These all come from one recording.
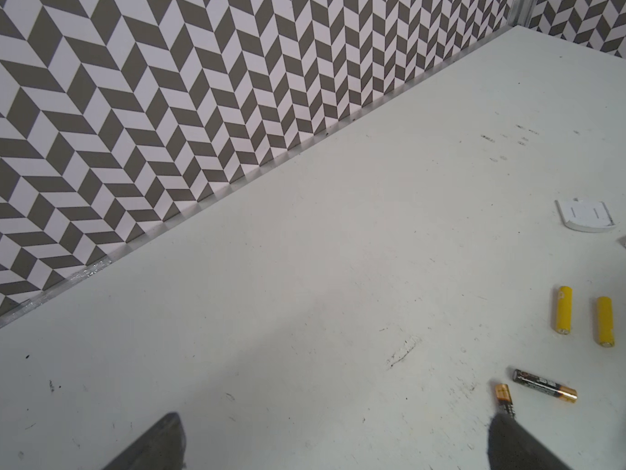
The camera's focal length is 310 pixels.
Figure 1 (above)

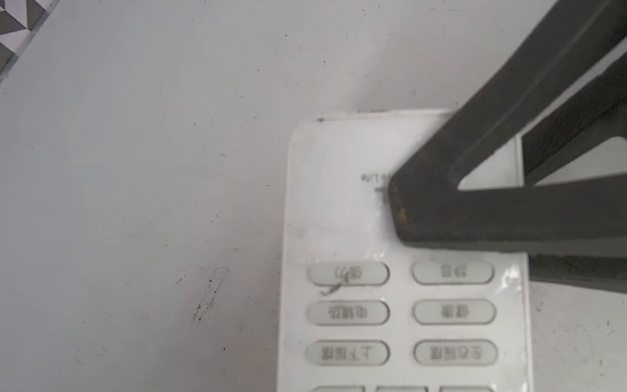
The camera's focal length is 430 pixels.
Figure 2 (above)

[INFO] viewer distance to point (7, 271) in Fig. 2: 37 cm
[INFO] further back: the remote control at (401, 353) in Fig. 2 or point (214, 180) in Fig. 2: point (214, 180) in Fig. 2
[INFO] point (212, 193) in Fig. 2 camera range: 33 cm
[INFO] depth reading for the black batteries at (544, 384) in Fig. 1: 23 cm
